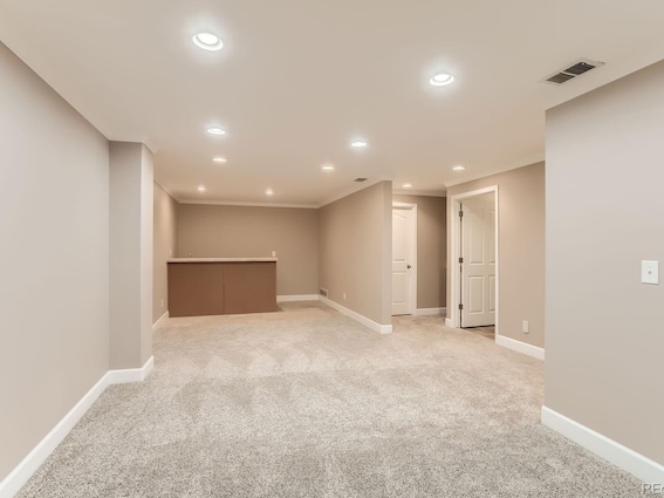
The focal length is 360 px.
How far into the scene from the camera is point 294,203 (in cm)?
847

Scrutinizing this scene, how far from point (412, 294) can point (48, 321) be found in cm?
551

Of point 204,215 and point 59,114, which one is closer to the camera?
point 59,114

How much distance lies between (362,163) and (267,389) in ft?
9.13

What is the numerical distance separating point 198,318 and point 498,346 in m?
4.97

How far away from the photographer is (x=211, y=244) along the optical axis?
8.21 meters

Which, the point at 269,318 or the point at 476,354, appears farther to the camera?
the point at 269,318

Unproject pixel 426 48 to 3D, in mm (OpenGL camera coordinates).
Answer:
(498, 1046, -1852)

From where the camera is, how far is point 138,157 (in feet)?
11.4

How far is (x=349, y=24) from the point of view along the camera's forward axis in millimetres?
1666

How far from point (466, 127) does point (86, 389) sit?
3780mm

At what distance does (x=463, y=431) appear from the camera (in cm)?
243

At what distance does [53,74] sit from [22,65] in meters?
0.21

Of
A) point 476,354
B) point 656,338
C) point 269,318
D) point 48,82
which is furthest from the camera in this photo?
point 269,318

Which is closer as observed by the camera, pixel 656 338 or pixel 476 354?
pixel 656 338

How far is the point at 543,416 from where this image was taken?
2525 millimetres

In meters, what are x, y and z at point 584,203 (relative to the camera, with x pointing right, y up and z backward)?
(1.63, 0.29, -2.25)

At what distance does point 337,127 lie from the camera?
122 inches

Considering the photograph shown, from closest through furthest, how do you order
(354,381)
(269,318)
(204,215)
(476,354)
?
(354,381) < (476,354) < (269,318) < (204,215)

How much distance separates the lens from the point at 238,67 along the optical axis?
209cm

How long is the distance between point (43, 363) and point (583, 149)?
3636 millimetres

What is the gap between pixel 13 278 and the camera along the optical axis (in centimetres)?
192

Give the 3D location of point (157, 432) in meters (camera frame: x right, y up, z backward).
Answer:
(-1.18, -1.25, -2.47)
